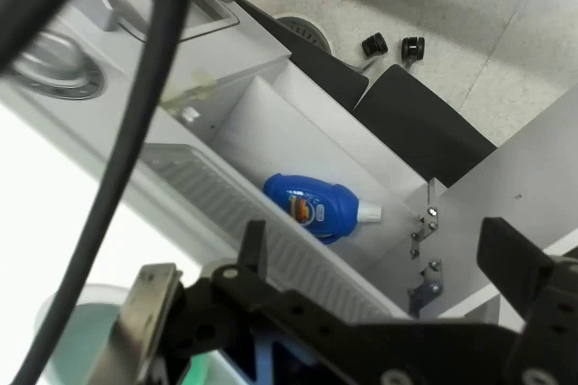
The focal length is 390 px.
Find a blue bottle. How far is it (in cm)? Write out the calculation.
Location: (324, 206)
Opposite edges: (269, 178), (355, 226)
Size in the image = sqrt((355 - 269)**2 + (226 - 178)**2) = 98 px
Actual size ~ 10.8 cm
Distance = focal length * actual size / size in the image = 390 * 10.8 / 98 = 43.0 cm
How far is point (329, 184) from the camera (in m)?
0.43
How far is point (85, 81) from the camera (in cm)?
21.6
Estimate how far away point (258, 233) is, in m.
0.14
